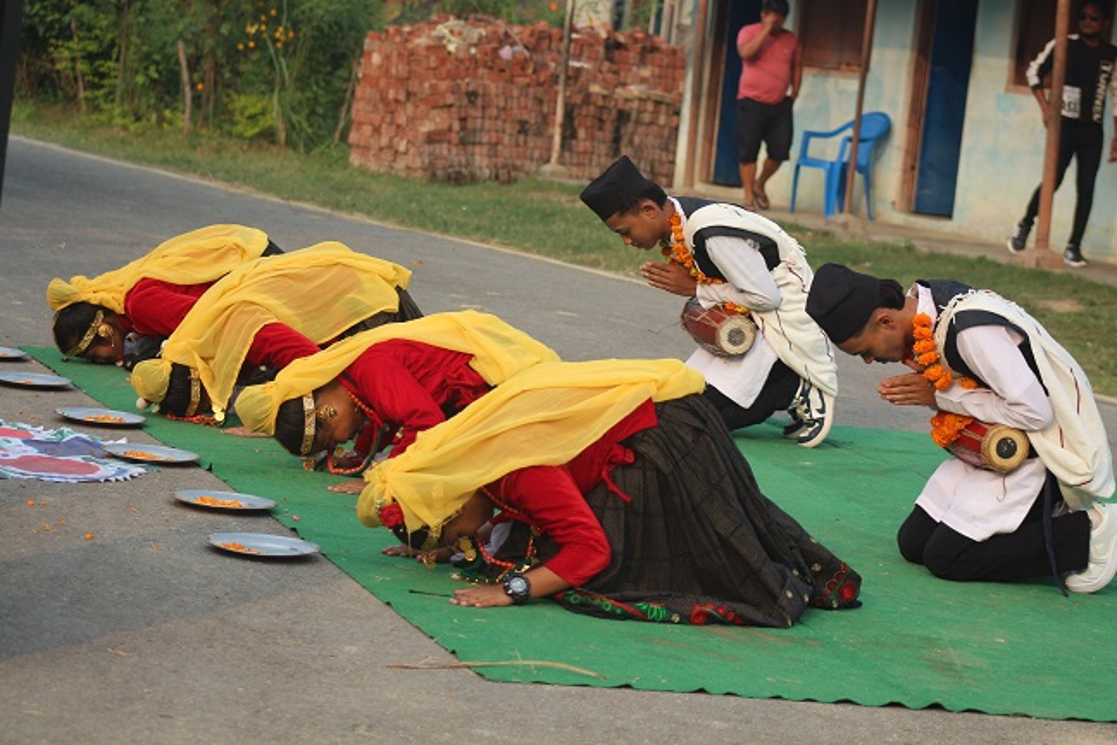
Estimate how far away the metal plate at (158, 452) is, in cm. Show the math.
Endpoints: (105, 449), (199, 458)
Physical size: about 35.7 cm
Size in the image = sqrt((199 - 105)^2 + (458 - 449)^2) = 94 px
Focal length: about 2560 px
Depth = focal length * physical size / size in the image = 2560 * 35.7 / 94 = 972.3 cm
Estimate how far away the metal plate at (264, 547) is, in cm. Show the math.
Endpoints: (209, 542), (319, 549)
Physical size: about 34.5 cm
Size in the image = sqrt((319 - 209)^2 + (549 - 542)^2) = 110 px
Depth = focal length * physical size / size in the image = 2560 * 34.5 / 110 = 802.9 cm
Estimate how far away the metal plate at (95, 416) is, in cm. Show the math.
Endpoints: (55, 411), (145, 421)
Physical size: about 36.9 cm
Size in the image = sqrt((145 - 55)^2 + (421 - 411)^2) = 91 px
Depth = focal length * physical size / size in the image = 2560 * 36.9 / 91 = 1038.1 cm
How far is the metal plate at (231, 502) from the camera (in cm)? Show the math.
Endpoints: (174, 497), (276, 504)
Physical size: about 34.8 cm
Size in the image = sqrt((276 - 174)^2 + (504 - 497)^2) = 102 px
Depth = focal length * physical size / size in the image = 2560 * 34.8 / 102 = 873.4 cm
